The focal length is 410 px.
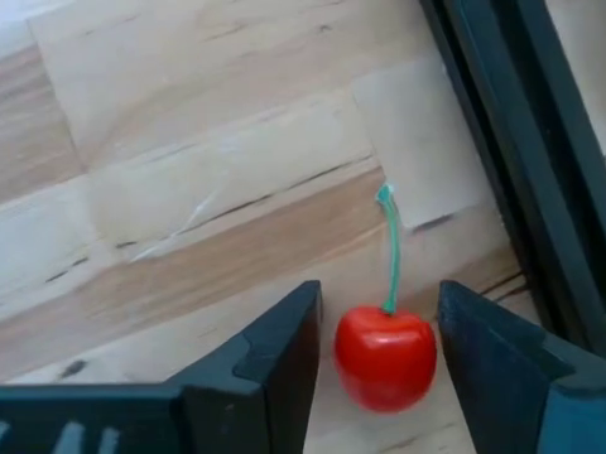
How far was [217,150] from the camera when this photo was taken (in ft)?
0.38

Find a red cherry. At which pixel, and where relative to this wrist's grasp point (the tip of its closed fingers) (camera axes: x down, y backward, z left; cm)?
(386, 357), offset (1.3, 0.8, 0.1)

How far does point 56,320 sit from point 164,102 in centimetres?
6.6

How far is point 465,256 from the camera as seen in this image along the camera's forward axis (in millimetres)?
113

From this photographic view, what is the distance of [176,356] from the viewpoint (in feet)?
0.38

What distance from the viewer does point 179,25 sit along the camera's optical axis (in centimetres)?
11.8

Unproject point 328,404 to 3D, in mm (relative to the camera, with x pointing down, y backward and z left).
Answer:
(50, -114, -7)

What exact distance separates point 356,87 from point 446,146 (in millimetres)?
31

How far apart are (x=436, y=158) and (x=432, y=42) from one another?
0.03 m

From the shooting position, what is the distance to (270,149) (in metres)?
0.12

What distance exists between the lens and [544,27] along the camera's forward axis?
9.6 cm

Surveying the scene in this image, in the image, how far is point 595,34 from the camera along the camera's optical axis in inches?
4.43

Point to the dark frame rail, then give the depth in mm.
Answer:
(528, 126), 97 mm

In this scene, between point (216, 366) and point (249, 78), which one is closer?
point (216, 366)

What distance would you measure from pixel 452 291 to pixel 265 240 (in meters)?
0.05

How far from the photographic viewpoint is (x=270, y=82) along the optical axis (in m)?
0.12

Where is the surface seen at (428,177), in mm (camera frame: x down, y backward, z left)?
(-14, -114, -36)

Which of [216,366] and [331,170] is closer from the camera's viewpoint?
[216,366]
